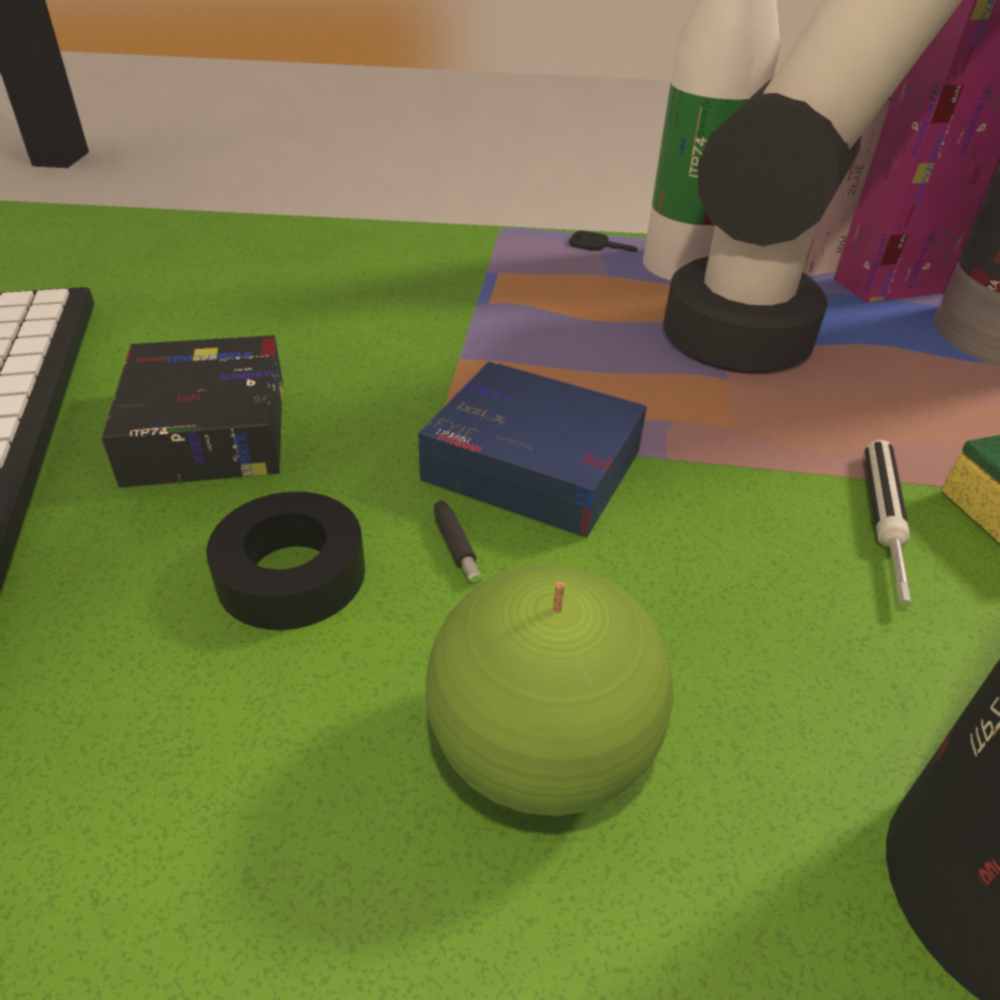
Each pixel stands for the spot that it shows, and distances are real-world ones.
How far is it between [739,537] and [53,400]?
0.336 meters

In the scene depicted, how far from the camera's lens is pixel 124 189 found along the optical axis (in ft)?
9.837

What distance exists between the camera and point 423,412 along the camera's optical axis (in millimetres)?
420

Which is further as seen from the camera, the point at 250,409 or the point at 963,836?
the point at 250,409

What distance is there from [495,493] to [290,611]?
0.106 metres

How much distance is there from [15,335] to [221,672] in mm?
265

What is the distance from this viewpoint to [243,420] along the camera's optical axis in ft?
1.182

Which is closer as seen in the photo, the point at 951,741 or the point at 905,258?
the point at 951,741

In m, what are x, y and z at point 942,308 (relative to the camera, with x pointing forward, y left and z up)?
(0.502, -0.275, 0.119)

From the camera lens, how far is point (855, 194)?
527mm

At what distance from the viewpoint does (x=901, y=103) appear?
475 millimetres

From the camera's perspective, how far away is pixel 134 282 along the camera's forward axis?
52.1 cm

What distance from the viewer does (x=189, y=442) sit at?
1.174 feet

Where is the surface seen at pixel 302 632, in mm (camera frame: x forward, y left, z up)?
(307, 75, -50)

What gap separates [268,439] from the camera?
1.195ft

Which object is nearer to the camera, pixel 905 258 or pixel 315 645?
pixel 315 645

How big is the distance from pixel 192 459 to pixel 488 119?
12.722 feet
